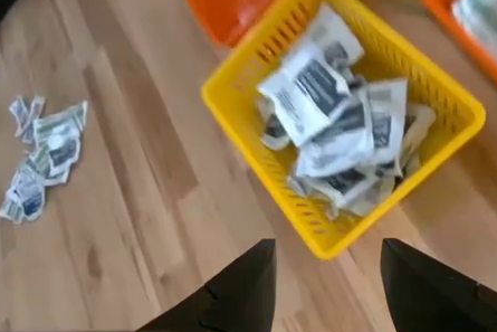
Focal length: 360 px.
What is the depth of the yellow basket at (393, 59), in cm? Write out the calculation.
Actual size: about 11.4 cm
Edges: (256, 171), (405, 40)
Apparent size = sqrt((405 - 256)^2 + (171 - 40)^2) = 198 px
Depth = focal length * actual size / apparent size = 360 * 11.4 / 198 = 20.7 cm
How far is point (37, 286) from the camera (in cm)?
40.7
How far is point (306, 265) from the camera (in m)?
0.267
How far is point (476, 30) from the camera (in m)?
0.189
